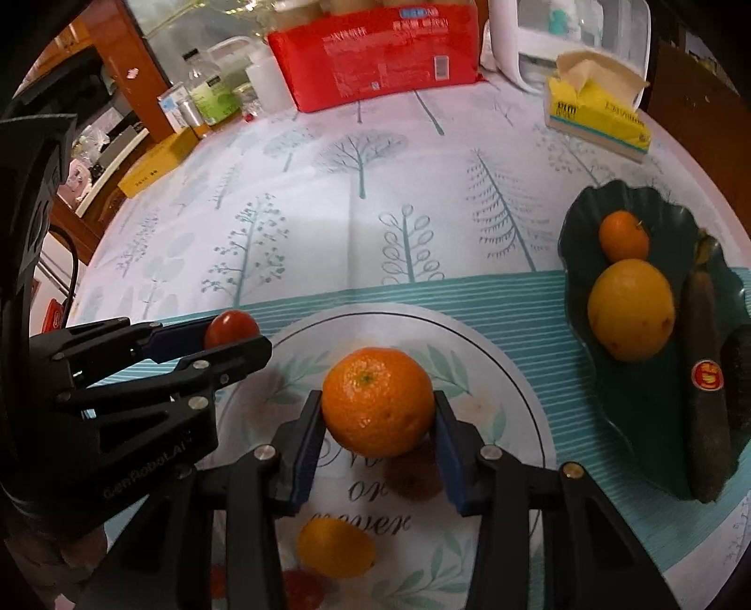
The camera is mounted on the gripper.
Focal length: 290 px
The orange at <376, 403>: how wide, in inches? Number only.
1.6

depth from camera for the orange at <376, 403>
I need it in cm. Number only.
9.2

